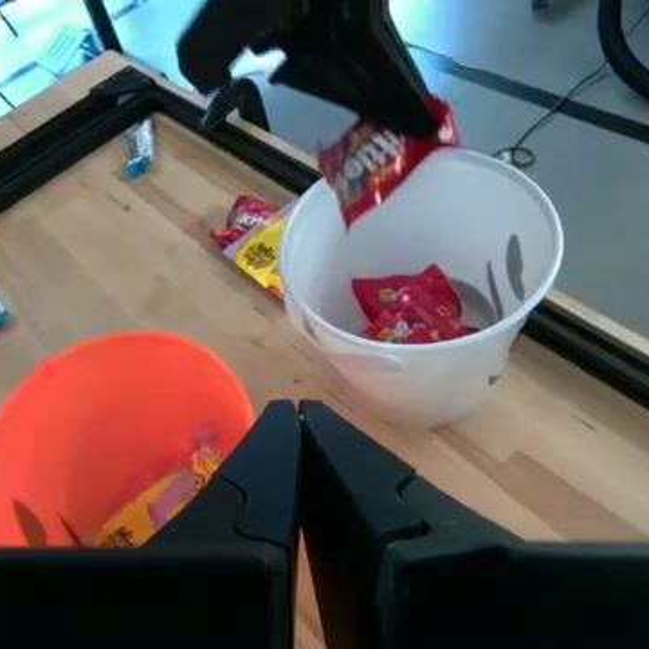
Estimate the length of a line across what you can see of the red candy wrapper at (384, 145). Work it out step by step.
Real size: about 3.2 cm
Endpoints: (370, 122), (406, 178)
Size in pixels = sqrt((406 - 370)^2 + (178 - 122)^2) = 67 px
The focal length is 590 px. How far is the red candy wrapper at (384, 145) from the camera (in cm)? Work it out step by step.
Depth = focal length * real size / size in pixels = 590 * 3.2 / 67 = 28.2 cm
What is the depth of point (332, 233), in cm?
37.4
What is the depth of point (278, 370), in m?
0.419
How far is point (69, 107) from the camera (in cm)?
67.9
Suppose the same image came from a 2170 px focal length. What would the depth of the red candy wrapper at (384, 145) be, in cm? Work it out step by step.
Depth = focal length * real size / size in pixels = 2170 * 3.2 / 67 = 103.6 cm
